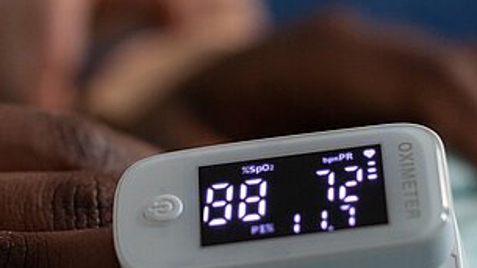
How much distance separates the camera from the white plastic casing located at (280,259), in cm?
31.3 cm

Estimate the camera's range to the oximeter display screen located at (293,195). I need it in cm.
32.8 cm

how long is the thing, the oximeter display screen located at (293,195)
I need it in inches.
1.2 in

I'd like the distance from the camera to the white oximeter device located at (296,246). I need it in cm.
31.6 cm

